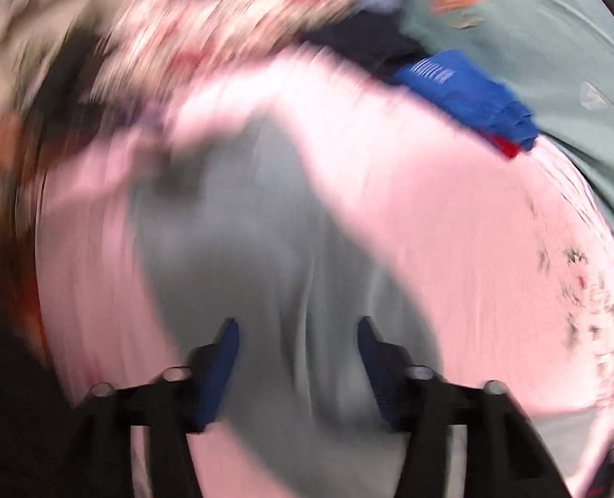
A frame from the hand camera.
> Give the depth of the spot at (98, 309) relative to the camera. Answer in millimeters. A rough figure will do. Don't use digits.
two hundred twenty-one millimetres
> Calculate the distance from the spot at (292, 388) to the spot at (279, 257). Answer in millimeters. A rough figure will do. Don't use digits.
one hundred seventeen millimetres
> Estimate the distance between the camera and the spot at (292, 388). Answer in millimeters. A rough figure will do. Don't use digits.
one hundred ninety-one millimetres
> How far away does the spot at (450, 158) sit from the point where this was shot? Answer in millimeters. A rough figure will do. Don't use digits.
three hundred twelve millimetres
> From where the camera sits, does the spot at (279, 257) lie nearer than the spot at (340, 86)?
yes
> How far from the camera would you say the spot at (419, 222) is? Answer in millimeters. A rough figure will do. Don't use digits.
two hundred seventy-two millimetres
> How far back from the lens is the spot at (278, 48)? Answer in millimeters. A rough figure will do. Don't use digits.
four hundred sixteen millimetres
